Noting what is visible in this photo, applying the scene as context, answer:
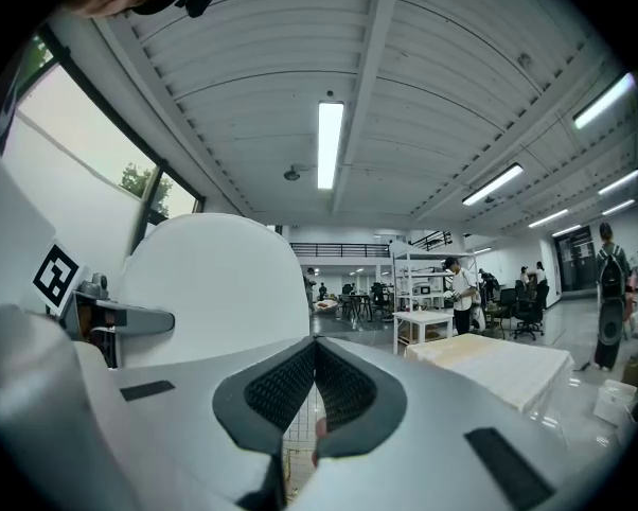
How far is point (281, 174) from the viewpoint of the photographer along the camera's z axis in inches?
88.74

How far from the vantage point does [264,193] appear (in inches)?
107.29

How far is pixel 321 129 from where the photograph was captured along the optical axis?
3.959 feet

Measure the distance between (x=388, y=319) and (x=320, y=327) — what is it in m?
1.811

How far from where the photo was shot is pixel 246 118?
1.296 meters

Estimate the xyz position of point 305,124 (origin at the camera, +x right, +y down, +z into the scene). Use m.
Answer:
(-0.136, -1.418, 1.452)

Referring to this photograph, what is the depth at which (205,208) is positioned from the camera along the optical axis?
7.064 ft

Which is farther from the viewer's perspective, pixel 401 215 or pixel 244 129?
pixel 401 215

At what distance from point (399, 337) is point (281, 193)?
3.632 metres

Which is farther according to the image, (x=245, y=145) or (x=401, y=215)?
(x=401, y=215)

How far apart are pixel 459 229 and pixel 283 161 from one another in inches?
173.81

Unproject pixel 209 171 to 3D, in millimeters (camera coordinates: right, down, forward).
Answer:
(-1476, -1150, 1765)

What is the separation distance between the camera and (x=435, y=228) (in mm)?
3413

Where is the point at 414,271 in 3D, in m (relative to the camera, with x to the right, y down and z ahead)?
(1.858, 0.313, 2.832)

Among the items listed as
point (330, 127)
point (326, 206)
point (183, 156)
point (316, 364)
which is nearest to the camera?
point (316, 364)

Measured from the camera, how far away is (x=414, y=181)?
2.307 m

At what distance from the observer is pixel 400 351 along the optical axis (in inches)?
96.44

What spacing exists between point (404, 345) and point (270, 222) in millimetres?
3802

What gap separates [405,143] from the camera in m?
1.617

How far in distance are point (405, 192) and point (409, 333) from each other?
2590 mm

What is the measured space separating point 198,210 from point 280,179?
1.378 meters

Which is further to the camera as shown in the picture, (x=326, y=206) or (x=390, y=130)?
(x=326, y=206)

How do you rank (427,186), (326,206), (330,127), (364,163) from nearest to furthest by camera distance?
(330,127)
(364,163)
(427,186)
(326,206)
